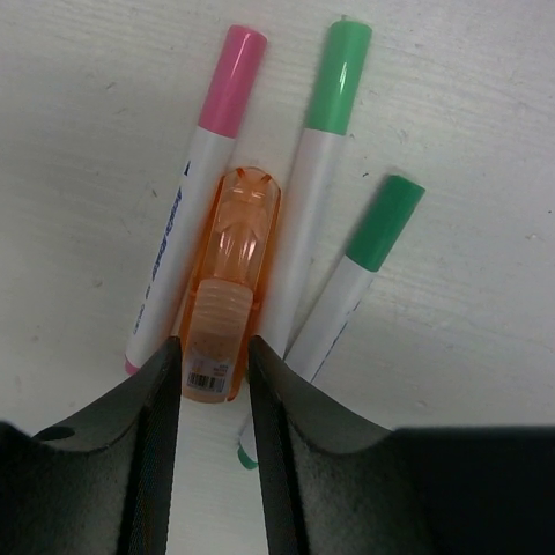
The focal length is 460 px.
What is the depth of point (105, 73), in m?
0.14
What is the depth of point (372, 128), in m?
0.14
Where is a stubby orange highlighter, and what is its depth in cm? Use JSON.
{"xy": [235, 250], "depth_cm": 14.9}
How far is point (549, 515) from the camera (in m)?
0.03
